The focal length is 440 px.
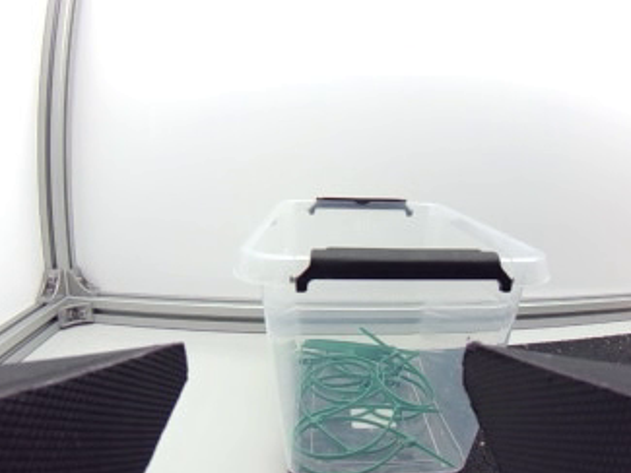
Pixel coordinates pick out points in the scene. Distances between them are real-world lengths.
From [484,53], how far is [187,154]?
0.458 meters

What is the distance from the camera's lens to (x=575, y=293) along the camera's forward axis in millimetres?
649

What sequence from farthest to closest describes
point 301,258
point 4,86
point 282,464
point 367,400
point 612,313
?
1. point 612,313
2. point 4,86
3. point 282,464
4. point 367,400
5. point 301,258

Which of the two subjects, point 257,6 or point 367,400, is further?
point 257,6

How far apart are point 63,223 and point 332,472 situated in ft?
1.714

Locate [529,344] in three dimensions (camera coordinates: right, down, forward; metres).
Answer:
(0.289, 0.146, 0.535)

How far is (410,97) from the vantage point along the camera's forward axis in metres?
0.590

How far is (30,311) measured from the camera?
0.522 meters

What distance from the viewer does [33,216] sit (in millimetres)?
553

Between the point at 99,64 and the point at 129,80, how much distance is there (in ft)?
0.195

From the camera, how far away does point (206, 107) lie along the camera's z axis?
1.929 feet

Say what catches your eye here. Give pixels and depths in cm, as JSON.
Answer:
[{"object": "bin", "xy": [391, 270], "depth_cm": 22.9}]

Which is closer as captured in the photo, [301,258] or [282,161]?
[301,258]

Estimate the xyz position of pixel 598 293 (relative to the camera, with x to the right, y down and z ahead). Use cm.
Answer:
(49.4, 10.0, 65.0)

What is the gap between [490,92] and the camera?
589 millimetres

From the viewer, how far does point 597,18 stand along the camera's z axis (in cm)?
56.2

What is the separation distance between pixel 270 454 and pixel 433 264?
0.225m

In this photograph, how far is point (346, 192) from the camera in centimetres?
61.4
